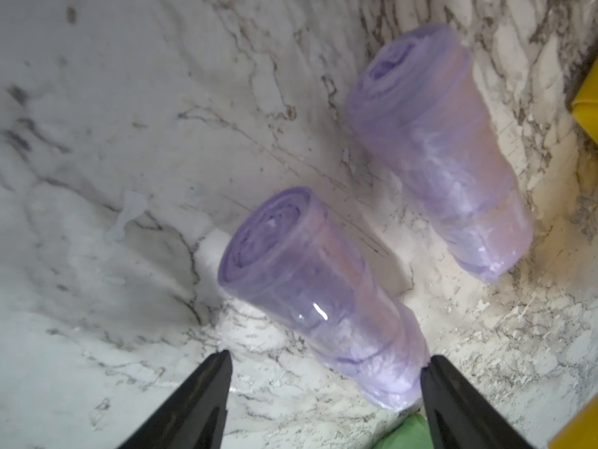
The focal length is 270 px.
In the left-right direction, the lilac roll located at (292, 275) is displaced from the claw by 0.9 cm to the left.
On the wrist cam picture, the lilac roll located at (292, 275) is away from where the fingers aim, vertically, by 3.9 cm up.
